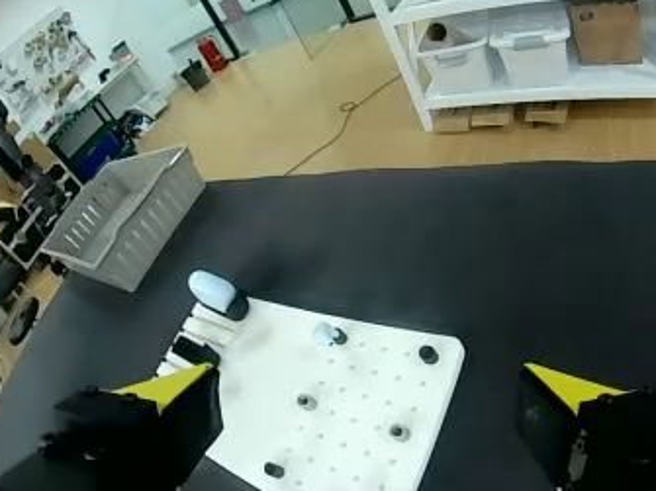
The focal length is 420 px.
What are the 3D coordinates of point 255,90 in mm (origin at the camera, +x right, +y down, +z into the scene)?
(-626, -1268, 3242)

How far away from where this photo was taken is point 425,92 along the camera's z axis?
1730mm

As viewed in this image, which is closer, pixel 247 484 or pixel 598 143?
pixel 247 484

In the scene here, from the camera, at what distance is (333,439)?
0.28 m

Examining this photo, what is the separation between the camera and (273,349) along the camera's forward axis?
0.36 m

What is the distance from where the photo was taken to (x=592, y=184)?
1.019 feet

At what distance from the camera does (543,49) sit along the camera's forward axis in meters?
1.21

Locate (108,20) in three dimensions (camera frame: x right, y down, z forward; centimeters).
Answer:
(-261.2, -249.3, 375.1)

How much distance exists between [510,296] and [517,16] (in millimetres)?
1474

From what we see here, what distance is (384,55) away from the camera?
101.82 inches

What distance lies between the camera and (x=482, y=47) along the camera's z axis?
53.34 inches

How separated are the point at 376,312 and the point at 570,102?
1.61 metres

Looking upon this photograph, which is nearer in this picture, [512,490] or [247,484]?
[512,490]

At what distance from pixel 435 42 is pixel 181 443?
1658mm

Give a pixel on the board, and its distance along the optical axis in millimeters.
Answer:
[371,458], 256 millimeters

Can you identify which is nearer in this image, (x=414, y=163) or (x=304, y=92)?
(x=414, y=163)

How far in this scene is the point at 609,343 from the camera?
0.741ft
